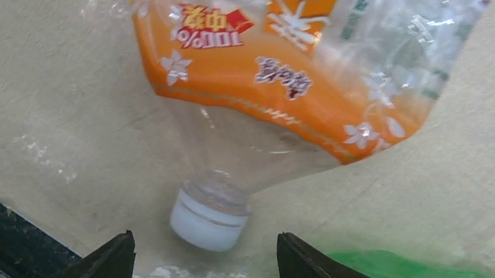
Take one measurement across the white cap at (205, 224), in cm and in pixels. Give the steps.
Physical span ≈ 2.8 cm
Opposite edges: (172, 211), (238, 237)
Span in the image = √((238 - 172)² + (237 - 211)²) = 71 px
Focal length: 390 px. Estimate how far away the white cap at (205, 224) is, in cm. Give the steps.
Depth = focal length × physical span / span in the image = 390 × 2.8 / 71 = 15.4 cm
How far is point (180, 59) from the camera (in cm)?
12.7
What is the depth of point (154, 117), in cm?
17.6
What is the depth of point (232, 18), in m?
0.13
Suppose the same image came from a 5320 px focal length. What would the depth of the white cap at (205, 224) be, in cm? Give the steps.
Depth = focal length × physical span / span in the image = 5320 × 2.8 / 71 = 209.8 cm
